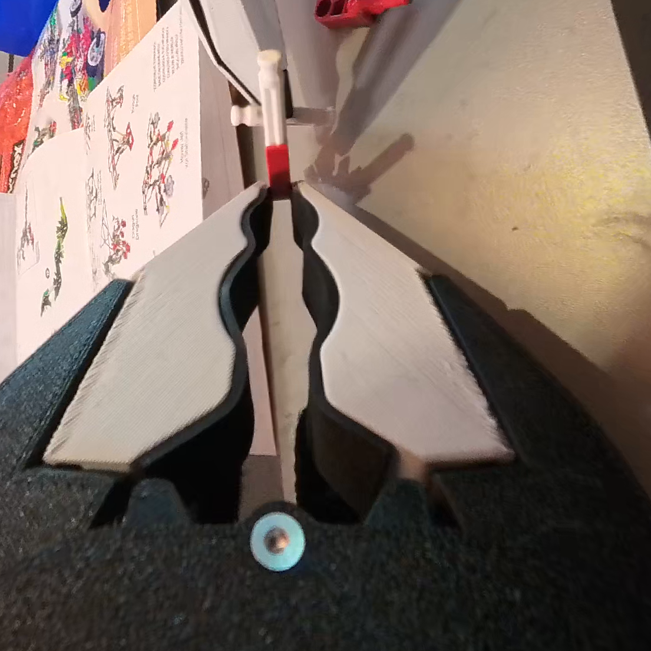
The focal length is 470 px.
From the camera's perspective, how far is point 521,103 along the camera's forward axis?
0.112 m

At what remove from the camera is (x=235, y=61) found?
4.67 inches

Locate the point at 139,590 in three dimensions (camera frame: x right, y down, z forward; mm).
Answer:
(-19, 25, 52)

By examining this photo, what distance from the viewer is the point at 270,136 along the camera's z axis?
121 millimetres

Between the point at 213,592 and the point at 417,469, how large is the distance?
29 mm

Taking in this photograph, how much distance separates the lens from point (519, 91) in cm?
11.2

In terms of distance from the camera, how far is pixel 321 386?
0.250 feet

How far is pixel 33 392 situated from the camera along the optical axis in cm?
7.2

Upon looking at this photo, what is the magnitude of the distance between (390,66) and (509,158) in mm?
50

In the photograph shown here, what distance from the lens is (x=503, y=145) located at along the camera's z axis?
0.115 m

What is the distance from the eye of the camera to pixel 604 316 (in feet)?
0.345

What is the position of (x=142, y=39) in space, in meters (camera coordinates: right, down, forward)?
(-0.095, -0.149, 0.216)

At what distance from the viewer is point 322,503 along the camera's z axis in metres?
0.158

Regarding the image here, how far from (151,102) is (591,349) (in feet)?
0.612

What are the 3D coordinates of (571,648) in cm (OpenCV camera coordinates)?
(2.2, 2.8, 5.2)

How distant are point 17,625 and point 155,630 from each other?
13 millimetres
